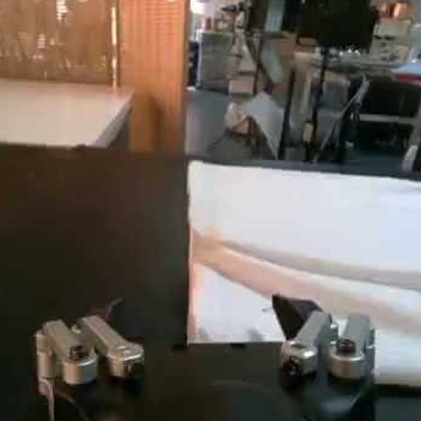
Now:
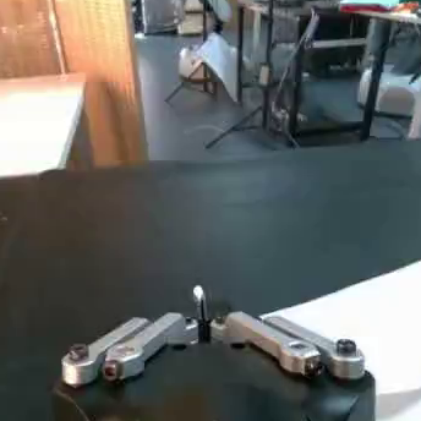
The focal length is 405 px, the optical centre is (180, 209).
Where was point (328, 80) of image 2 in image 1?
[372, 154]
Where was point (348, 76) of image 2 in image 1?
[392, 153]
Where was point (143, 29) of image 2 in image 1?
[196, 83]
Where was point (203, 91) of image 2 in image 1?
[246, 144]
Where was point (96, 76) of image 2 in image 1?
[145, 92]
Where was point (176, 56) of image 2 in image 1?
[224, 110]
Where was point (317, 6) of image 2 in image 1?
[369, 75]
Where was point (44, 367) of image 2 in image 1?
[38, 293]
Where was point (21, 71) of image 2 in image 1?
[76, 82]
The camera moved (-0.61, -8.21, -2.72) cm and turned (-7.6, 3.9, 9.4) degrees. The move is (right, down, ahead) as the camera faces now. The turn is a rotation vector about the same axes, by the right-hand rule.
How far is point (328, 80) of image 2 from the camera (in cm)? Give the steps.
Match in image 1: (372, 154)
Lens distortion: small
Without the rotation = (372, 154) rotated by (7.6, -3.9, -9.4) degrees = (329, 72)
Disparity in y = 72 - 80 = -8 px, too small to triangulate
Estimated depth: about 364.5 cm
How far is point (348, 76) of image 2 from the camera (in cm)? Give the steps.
Match in image 1: (392, 153)
Lens distortion: small
Without the rotation = (392, 153) rotated by (7.6, -3.9, -9.4) degrees = (348, 68)
Disparity in y = 68 - 76 = -8 px, too small to triangulate
Estimated depth: about 371.1 cm
